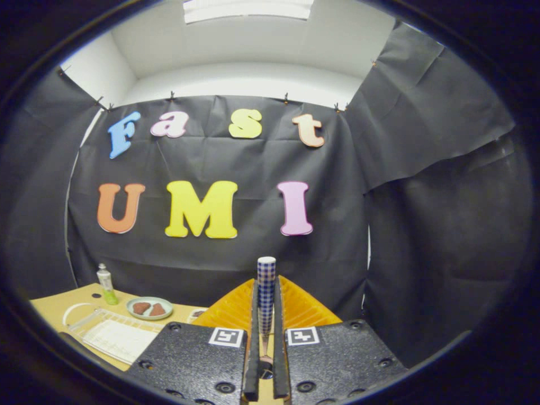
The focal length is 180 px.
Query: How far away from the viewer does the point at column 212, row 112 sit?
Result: 95.3 cm
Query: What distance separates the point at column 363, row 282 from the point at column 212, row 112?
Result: 148.4 cm
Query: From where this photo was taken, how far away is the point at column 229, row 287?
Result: 75.0 cm
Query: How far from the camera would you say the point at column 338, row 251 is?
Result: 88.8 cm
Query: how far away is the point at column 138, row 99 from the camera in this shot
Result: 86.6 cm
